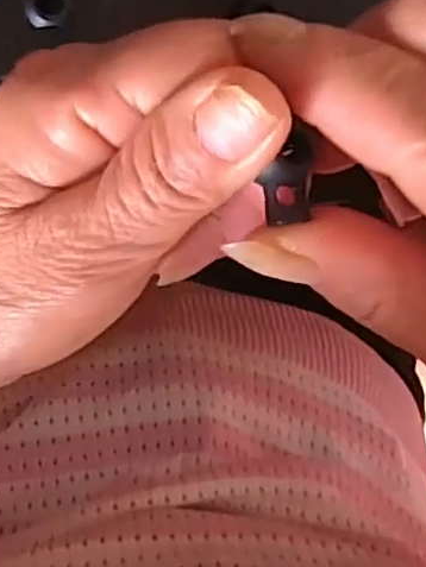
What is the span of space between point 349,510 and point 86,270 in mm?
185

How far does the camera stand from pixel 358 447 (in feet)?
1.11

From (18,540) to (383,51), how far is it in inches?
9.25

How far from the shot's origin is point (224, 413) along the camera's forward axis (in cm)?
30.5

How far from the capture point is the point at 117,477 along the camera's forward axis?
0.30m

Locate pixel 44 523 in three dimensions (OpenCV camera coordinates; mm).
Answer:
(-67, 92, 289)

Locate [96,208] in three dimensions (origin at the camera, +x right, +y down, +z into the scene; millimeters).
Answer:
(-24, -16, 142)

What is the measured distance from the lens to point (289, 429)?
1.069 feet

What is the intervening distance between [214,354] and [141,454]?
0.06 m

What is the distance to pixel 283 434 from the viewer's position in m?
0.32

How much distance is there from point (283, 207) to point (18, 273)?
0.06 m

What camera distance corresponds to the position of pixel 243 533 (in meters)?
0.27

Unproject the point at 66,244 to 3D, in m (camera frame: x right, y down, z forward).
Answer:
(-0.031, -0.009, 0.146)

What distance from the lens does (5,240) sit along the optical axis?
0.15m

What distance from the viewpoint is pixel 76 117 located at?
0.14 meters

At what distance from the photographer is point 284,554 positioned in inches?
10.30

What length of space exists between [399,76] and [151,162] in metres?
0.05
